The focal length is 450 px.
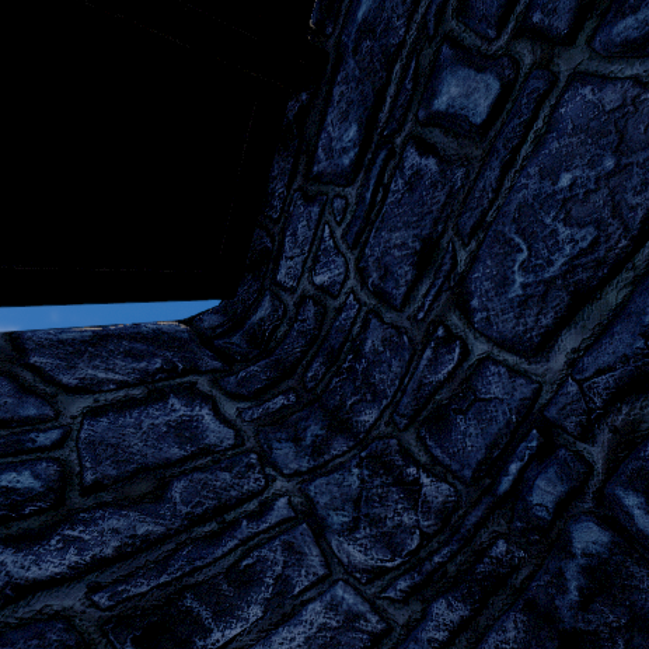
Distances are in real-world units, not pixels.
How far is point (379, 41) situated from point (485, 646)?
3125 mm

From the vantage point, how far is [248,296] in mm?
3558

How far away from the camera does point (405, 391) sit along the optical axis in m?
2.60

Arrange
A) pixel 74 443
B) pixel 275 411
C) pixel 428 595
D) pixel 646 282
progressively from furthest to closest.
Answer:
pixel 275 411, pixel 74 443, pixel 428 595, pixel 646 282

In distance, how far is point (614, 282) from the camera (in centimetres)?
181

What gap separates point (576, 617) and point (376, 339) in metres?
1.77

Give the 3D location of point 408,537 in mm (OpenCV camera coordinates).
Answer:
(453, 1145, 2267)

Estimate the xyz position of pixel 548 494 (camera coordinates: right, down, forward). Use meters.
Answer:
(1.10, 0.83, 2.03)

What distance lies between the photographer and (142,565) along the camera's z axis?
1.79 meters

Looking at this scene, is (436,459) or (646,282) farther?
(436,459)

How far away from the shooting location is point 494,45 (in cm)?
214

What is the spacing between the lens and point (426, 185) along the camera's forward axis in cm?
243

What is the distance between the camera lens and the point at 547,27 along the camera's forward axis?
197 cm

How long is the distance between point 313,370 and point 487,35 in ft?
6.74

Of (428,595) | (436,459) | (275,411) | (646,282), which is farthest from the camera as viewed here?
(275,411)

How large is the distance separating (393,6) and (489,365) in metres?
1.95

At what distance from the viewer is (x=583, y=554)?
75.8 inches

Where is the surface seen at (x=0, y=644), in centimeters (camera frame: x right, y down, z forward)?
(-103, 102, 144)

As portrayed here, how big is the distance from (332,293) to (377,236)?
0.50 metres

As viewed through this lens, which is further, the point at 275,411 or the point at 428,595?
the point at 275,411

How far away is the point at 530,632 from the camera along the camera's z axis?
191cm

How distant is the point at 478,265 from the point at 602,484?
1.18m

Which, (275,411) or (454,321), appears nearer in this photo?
(454,321)
